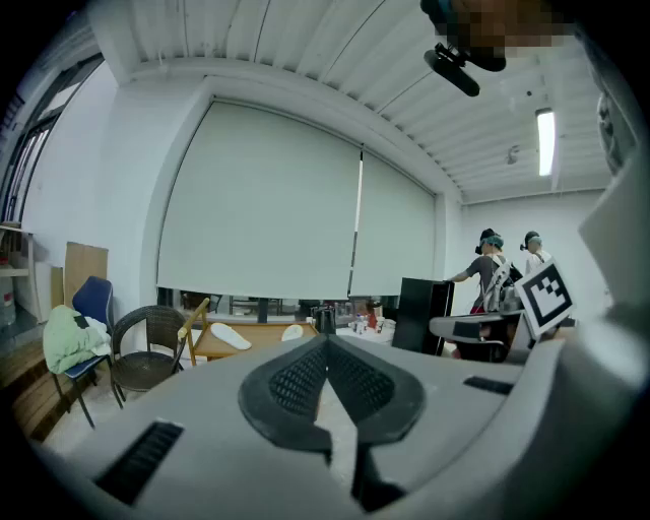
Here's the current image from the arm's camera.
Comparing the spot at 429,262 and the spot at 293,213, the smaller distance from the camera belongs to the spot at 293,213.
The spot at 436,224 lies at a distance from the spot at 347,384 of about 3.3m.
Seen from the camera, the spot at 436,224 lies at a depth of 2.5m.
